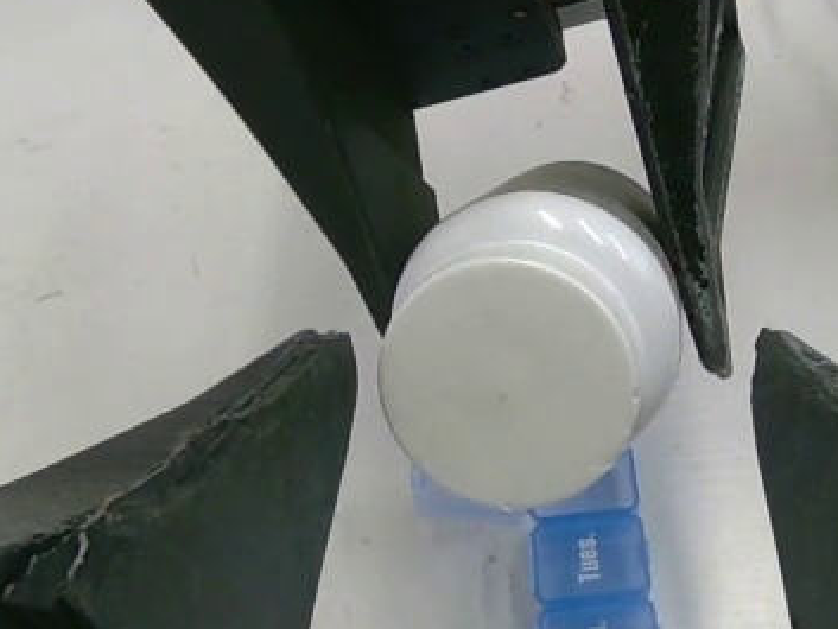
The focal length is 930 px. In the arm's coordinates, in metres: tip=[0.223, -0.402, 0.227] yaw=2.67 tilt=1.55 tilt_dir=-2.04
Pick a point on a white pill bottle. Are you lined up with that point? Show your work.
White pill bottle: at (532, 345)
Where the gripper would land if lowered straight down: (547, 354)
Error right in the picture ≈ -0.001 m
Error up in the picture ≈ -0.007 m
Picture right, in the arm's axes = (cos(yaw), sin(yaw)) = (cos(2.67), sin(2.67)) = (-0.891, 0.454)
Picture up, in the arm's axes = (-sin(yaw), cos(yaw)) = (-0.454, -0.891)
Move = error right × picture right + error up × picture up = -0.001 × (-0.891, 0.454) + (-0.007) × (-0.454, -0.891) = (0.004, 0.006) m
New position = tip + move = (0.223, -0.402) + (0.004, 0.006) = (0.227, -0.396) m
Length of the move = √(0.004² + 0.006²) = 0.007 m
Lined up (within 0.02 m)? 0.007 < 0.02, so yes
